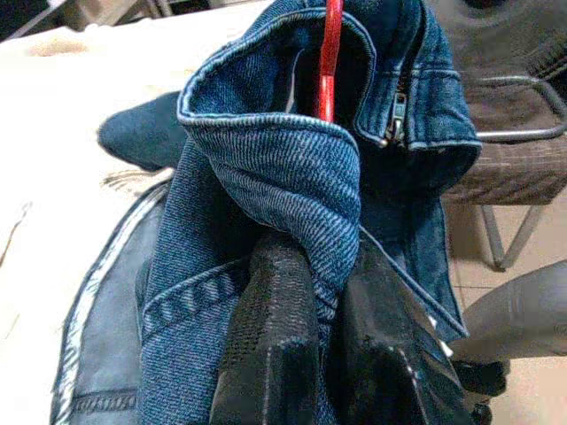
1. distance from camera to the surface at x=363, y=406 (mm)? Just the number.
61
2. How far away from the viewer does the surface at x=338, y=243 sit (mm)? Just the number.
69
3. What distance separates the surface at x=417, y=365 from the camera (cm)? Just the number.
5.7
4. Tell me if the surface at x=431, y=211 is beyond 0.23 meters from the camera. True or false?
False
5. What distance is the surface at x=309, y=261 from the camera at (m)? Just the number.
0.072
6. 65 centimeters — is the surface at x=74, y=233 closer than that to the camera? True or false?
True
